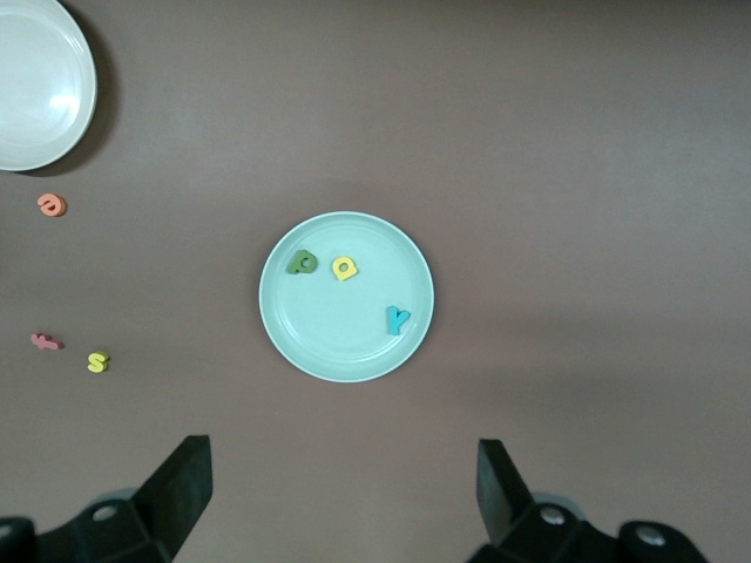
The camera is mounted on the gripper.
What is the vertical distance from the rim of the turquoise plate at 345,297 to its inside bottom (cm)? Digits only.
2.1
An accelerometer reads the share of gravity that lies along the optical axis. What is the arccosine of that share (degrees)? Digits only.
9
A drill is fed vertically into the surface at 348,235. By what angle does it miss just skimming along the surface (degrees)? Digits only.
82
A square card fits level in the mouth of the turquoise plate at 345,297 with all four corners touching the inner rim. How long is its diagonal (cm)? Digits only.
18.9
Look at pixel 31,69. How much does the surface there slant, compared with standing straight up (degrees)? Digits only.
87
